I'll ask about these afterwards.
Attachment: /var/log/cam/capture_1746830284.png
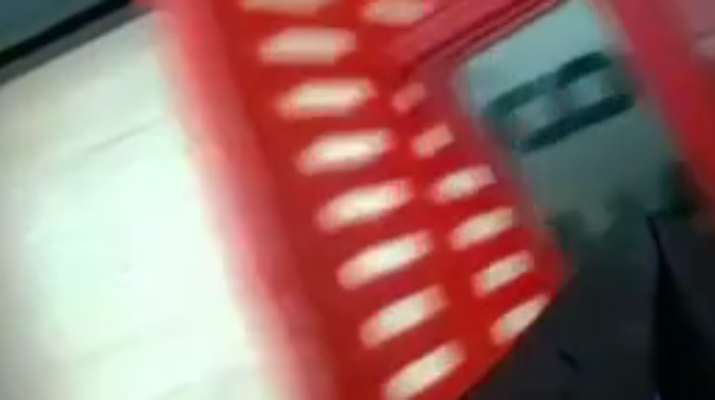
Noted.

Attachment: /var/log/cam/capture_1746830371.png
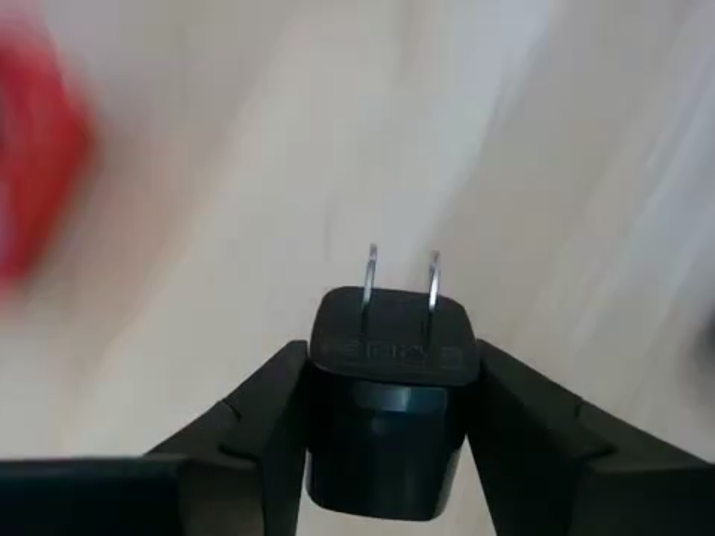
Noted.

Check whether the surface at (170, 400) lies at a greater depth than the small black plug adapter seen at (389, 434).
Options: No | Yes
Yes
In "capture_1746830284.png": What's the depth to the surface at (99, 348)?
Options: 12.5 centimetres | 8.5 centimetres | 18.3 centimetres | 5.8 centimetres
18.3 centimetres
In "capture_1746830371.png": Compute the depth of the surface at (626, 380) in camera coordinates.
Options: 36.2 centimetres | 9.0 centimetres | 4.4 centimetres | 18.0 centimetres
18.0 centimetres
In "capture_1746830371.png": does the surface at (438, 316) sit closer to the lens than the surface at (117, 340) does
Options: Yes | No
Yes
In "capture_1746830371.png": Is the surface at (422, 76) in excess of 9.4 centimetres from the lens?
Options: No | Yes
Yes
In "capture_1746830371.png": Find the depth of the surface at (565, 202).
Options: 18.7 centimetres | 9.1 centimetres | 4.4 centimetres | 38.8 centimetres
18.7 centimetres
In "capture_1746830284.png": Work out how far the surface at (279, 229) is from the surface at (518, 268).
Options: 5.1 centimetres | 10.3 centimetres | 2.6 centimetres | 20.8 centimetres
5.1 centimetres
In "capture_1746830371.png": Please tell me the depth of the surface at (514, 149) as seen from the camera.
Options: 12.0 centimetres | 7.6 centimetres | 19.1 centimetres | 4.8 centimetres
19.1 centimetres
